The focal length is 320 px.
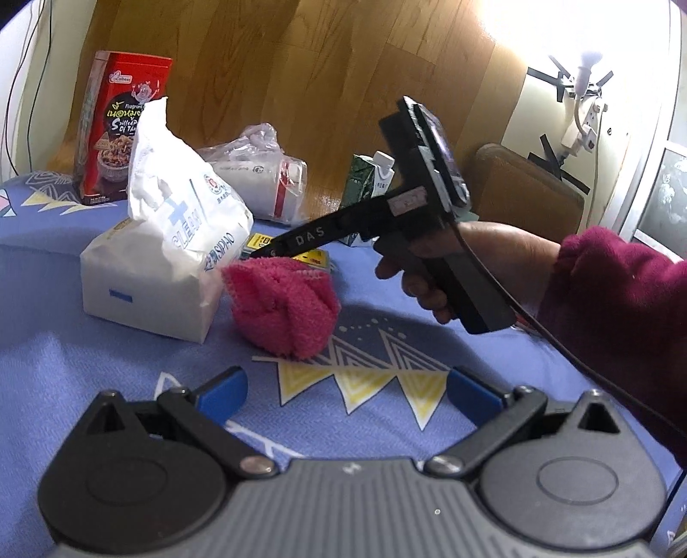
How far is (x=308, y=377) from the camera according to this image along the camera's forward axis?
185 mm

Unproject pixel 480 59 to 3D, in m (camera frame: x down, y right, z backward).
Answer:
(-0.404, 0.222, -0.407)

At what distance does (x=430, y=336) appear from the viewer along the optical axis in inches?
10.83

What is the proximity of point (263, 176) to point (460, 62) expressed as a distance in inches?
15.00

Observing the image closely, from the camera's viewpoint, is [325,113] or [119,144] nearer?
[119,144]

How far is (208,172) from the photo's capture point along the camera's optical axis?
0.230 metres

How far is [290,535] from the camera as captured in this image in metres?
0.041

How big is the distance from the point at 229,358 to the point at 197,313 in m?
0.032

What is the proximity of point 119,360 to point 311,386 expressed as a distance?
0.367 ft

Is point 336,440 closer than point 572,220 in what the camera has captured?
Yes

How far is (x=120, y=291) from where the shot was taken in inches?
5.78

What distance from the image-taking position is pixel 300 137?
1.465 feet

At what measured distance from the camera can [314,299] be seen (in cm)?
18.4

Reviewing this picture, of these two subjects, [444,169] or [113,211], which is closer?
[444,169]

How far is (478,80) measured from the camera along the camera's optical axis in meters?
0.429

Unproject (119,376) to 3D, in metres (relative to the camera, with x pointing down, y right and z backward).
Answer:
(0.042, -0.119, -0.129)

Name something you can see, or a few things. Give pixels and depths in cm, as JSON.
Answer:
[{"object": "pink towel", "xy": [286, 307], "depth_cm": 17.5}, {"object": "blue patterned cloth", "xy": [129, 365], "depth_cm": 13.8}, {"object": "white tissue pack", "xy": [163, 262], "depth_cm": 14.4}]

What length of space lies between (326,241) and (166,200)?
0.369 ft
